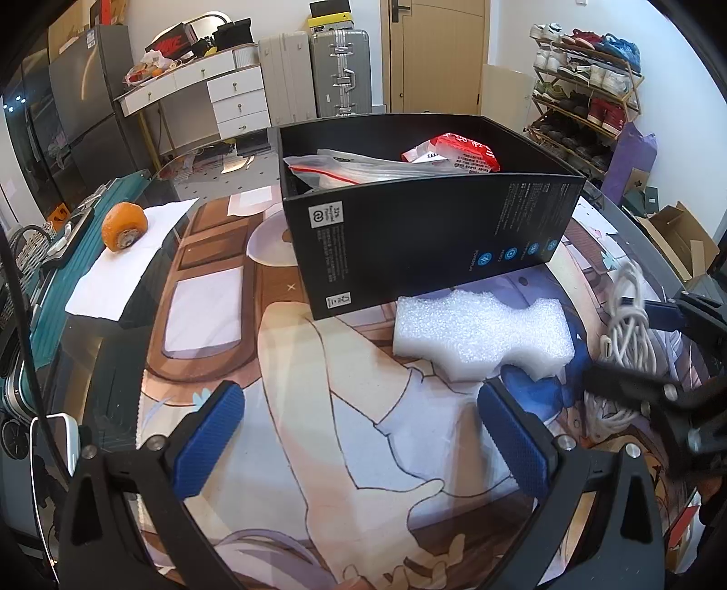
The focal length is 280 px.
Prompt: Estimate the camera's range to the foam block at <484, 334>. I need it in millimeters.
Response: 115 mm.

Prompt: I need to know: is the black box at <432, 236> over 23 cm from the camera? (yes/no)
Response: No.

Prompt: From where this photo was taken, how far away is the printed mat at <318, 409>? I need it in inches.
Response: 4.7 in.

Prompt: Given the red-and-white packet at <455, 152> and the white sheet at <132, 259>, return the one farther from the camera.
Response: The white sheet.

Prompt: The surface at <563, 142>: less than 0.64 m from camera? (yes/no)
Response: No.

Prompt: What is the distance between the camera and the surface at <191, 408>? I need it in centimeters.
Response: 11.7 cm.

